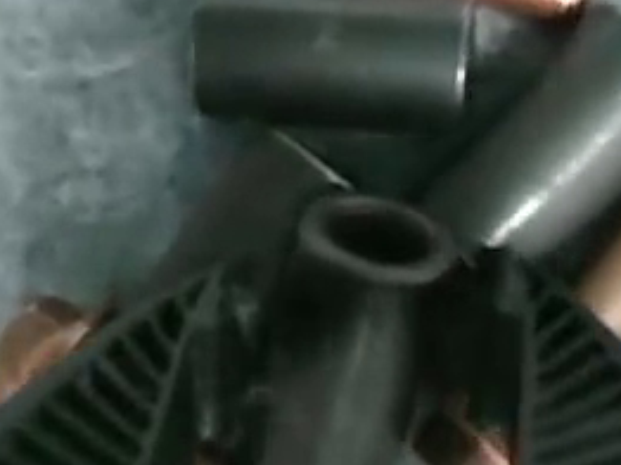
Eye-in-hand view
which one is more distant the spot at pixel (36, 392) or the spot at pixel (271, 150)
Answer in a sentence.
Depth comparison of the spot at pixel (36, 392) and the spot at pixel (271, 150): the farther is the spot at pixel (271, 150).
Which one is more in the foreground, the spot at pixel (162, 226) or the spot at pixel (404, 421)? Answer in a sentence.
For the spot at pixel (162, 226) versus the spot at pixel (404, 421), closer to the camera is the spot at pixel (404, 421).
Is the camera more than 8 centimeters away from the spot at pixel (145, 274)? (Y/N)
Y
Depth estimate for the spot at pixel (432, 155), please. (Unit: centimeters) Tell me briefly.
The spot at pixel (432, 155) sits 13.5 centimeters from the camera.
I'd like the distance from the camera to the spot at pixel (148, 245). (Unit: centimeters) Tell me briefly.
The spot at pixel (148, 245) sits 14.3 centimeters from the camera.
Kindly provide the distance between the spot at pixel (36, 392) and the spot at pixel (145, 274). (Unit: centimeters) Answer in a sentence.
distance from the spot at pixel (36, 392) to the spot at pixel (145, 274) is roughly 4.1 centimeters
